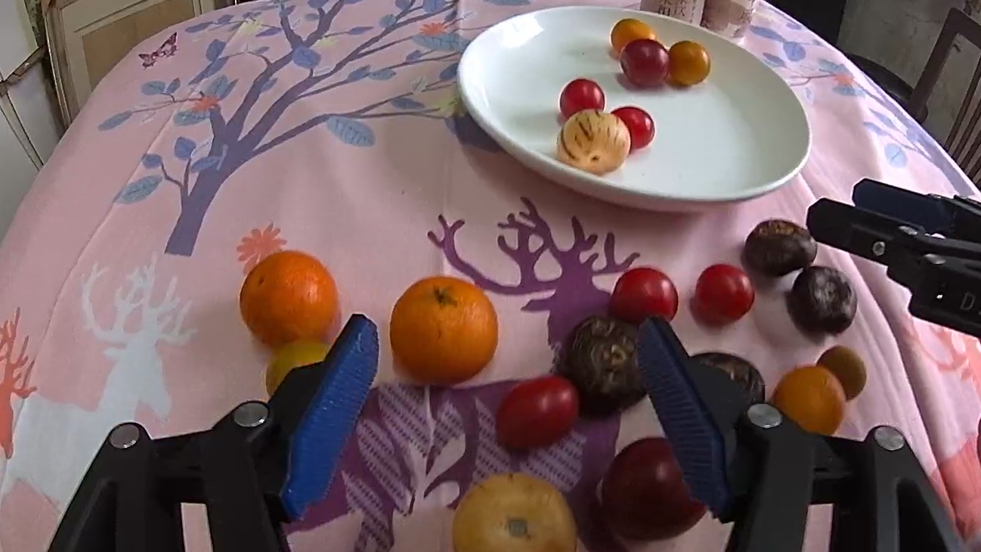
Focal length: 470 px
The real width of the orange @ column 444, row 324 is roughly 4.3 centimeters.
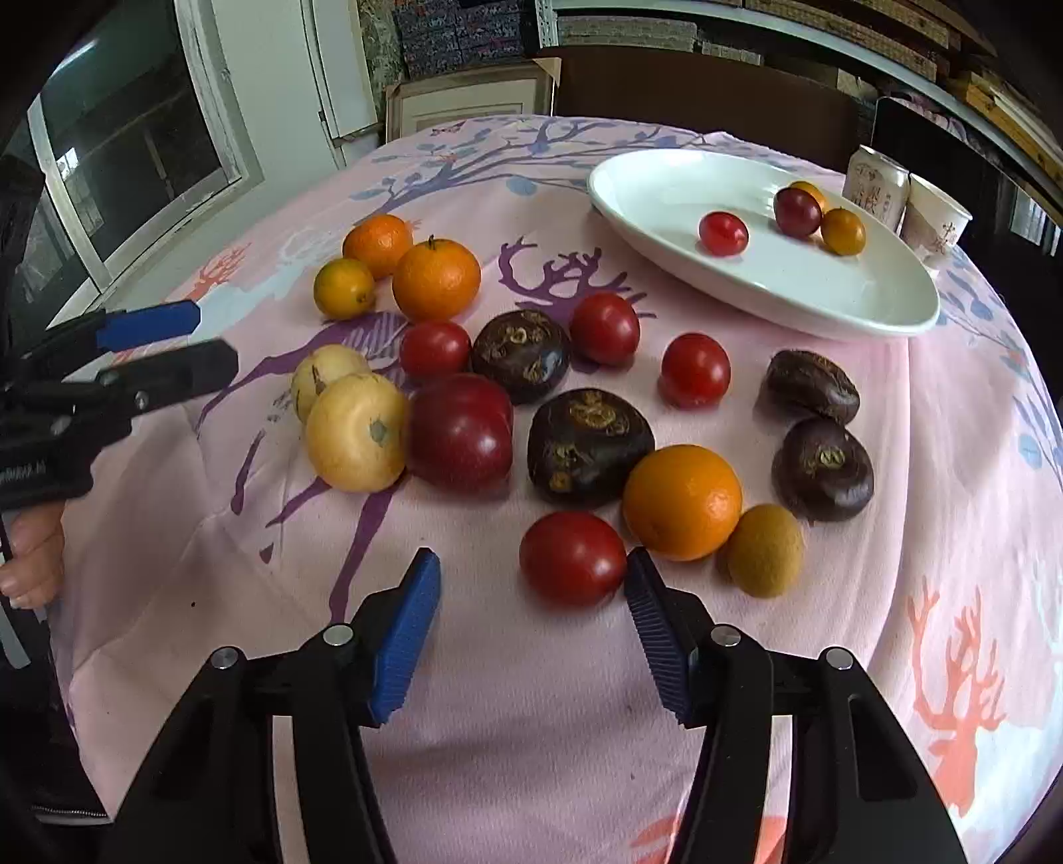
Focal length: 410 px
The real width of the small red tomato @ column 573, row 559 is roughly 2.9 centimeters.
